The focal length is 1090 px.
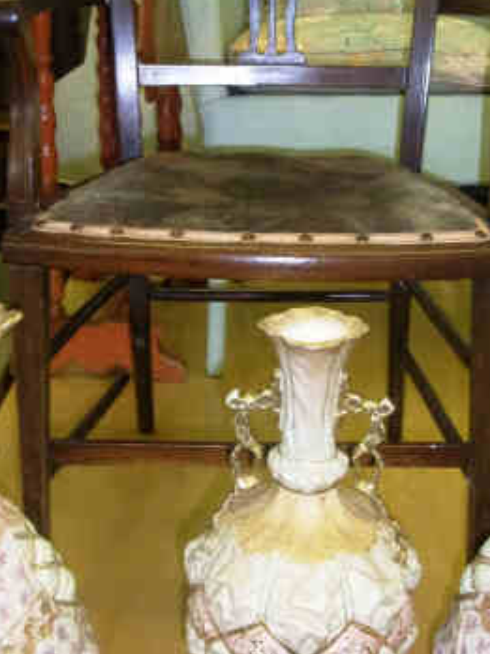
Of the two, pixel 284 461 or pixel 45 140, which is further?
pixel 45 140

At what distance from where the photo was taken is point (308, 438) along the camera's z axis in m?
0.75

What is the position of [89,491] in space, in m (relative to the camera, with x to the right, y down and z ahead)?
(-0.20, 0.21, 1.39)

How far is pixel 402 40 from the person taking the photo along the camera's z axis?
176 centimetres

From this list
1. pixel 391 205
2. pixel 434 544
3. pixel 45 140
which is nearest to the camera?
pixel 391 205

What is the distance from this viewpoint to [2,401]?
1.63m

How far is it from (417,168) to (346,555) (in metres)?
0.62

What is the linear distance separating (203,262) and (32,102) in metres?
0.23

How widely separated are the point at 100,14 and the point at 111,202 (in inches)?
17.0

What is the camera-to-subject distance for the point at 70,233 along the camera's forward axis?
0.96 metres

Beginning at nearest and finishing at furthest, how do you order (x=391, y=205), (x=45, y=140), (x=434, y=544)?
(x=391, y=205)
(x=434, y=544)
(x=45, y=140)

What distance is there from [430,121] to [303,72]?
20.3 inches

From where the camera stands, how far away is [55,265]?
3.19 feet

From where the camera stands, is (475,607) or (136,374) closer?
(475,607)

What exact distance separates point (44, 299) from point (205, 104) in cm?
67

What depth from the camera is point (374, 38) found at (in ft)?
5.79

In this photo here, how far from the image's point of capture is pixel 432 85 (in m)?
1.70

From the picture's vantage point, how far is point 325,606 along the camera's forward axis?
0.75m

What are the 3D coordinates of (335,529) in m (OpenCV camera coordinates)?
(0.06, 0.14, 0.76)

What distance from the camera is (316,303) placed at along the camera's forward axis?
5.54ft

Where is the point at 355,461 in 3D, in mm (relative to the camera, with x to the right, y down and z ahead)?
(87, 106, 859)

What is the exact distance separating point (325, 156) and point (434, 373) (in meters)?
0.61

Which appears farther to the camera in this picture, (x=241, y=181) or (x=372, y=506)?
(x=241, y=181)
